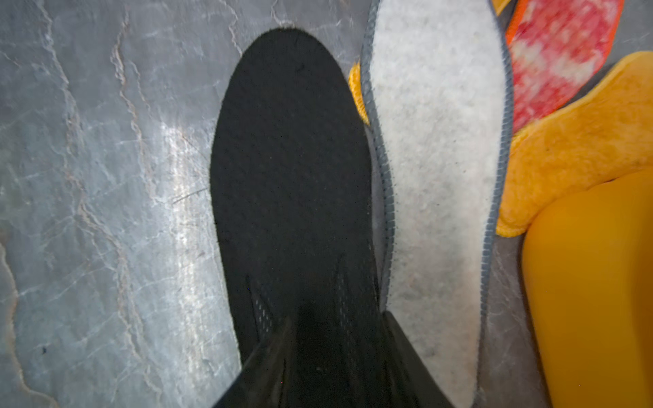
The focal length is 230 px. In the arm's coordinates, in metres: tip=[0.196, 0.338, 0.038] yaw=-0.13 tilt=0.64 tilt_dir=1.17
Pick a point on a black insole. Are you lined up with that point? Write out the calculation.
Black insole: at (291, 155)
Going straight down, the gripper lands at: (325, 314)
Gap right in the picture ≈ -0.019 m
Gap up in the picture ≈ 0.074 m
Picture right, in the arm's axes = (cos(yaw), sin(yaw)) = (cos(-0.13), sin(-0.13)) = (0.992, -0.130)
Picture up, in the arm's axes = (-sin(yaw), cos(yaw)) = (0.130, 0.992)
Move = gap right × picture right + gap up × picture up = -0.019 × (0.992, -0.130) + 0.074 × (0.130, 0.992) = (-0.009, 0.076) m
Goal = tip + move = (0.196, 0.338) + (-0.009, 0.076) = (0.187, 0.414) m
Distance to move = √((-0.009)² + 0.076²) = 0.077 m
Lined up (within 0.02 m)? 0.077 ≥ 0.02, so no
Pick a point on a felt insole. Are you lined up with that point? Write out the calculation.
Felt insole: at (436, 80)
Going straight down, the gripper lands at: (325, 314)
Gap right in the picture ≈ 0.057 m
Gap up in the picture ≈ 0.113 m
Picture right, in the arm's axes = (cos(yaw), sin(yaw)) = (cos(-0.13), sin(-0.13)) = (0.992, -0.130)
Picture up, in the arm's axes = (-sin(yaw), cos(yaw)) = (0.130, 0.992)
Move = gap right × picture right + gap up × picture up = 0.057 × (0.992, -0.130) + 0.113 × (0.130, 0.992) = (0.071, 0.105) m
Goal = tip + move = (0.196, 0.338) + (0.071, 0.105) = (0.267, 0.443) m
Distance to move = √(0.071² + 0.105²) = 0.127 m
Lined up (within 0.02 m)? 0.127 ≥ 0.02, so no
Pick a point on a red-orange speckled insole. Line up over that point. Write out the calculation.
Red-orange speckled insole: at (561, 44)
Going straight down, the gripper lands at: (325, 314)
Gap right in the picture ≈ 0.161 m
Gap up in the picture ≈ 0.157 m
Picture right, in the arm's axes = (cos(yaw), sin(yaw)) = (cos(-0.13), sin(-0.13)) = (0.992, -0.130)
Picture up, in the arm's axes = (-sin(yaw), cos(yaw)) = (0.130, 0.992)
Move = gap right × picture right + gap up × picture up = 0.161 × (0.992, -0.130) + 0.157 × (0.130, 0.992) = (0.180, 0.135) m
Goal = tip + move = (0.196, 0.338) + (0.180, 0.135) = (0.376, 0.473) m
Distance to move = √(0.180² + 0.135²) = 0.225 m
Lined up to begin with (within 0.02 m)? 0.225 ≥ 0.02, so no
